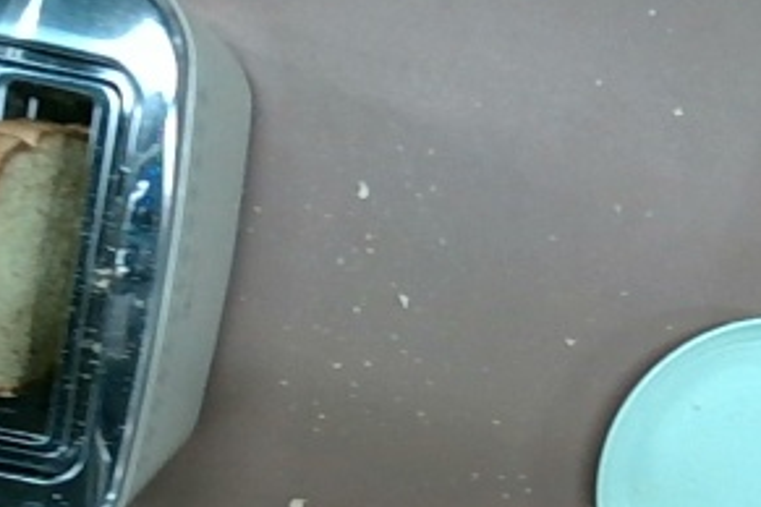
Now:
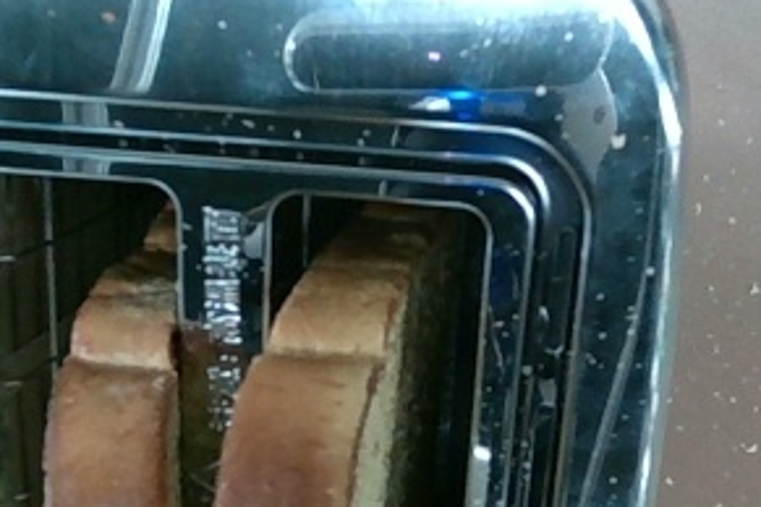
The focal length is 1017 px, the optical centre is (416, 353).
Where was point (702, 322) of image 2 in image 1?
[308, 278]
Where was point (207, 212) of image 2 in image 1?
out of view
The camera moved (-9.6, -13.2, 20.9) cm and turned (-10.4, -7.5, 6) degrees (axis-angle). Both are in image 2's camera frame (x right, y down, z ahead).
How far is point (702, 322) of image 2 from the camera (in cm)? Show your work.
Match in image 1: (308, 278)
Lens distortion: small
With the camera's turn undone = (308, 278) rotated by (10.4, 7.5, -6) degrees = (423, 94)
Parallax in x = 423 - 702 = -279 px
Pixels from centre = 423 - 416 = 7 px
Depth = (focal length * move right - pixels from centre * move ahead) / parallax = (1017 * (-9.6) - 7 * 20.9) / (-279) = (-9763.2 - 146.3) / (-279) = -9909.5 / (-279) = 35.5 cm
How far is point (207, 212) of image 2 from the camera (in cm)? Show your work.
Match in image 1: out of view, so can't triangulate
Estimated depth ≈ 16.7 cm
